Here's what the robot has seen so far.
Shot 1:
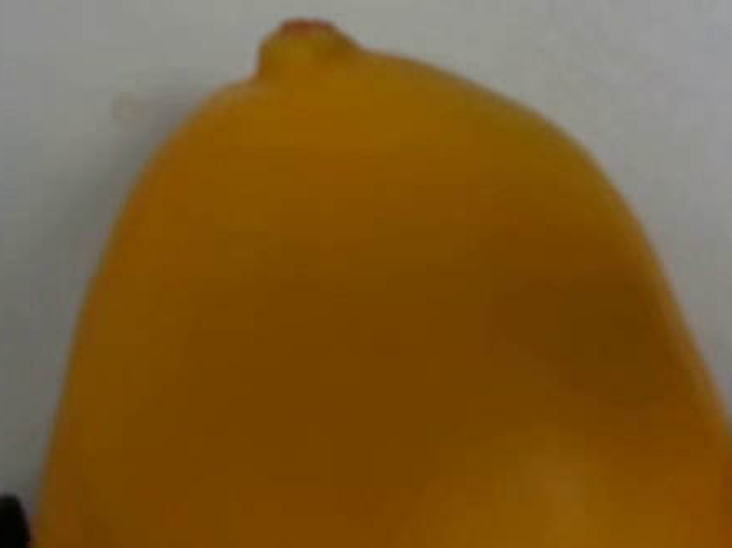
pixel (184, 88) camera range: 0.134 meters
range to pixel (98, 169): 0.137 meters
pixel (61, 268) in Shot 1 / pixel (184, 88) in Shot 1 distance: 0.029 meters
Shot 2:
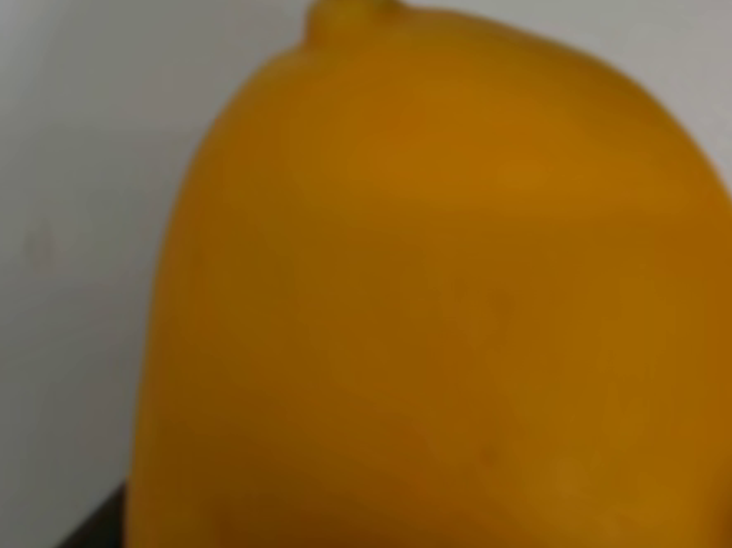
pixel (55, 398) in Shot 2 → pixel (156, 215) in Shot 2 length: 0.033 meters
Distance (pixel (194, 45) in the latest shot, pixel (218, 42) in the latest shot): 0.004 meters
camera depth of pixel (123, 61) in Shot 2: 0.166 meters
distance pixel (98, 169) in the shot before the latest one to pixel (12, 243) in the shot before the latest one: 0.016 meters
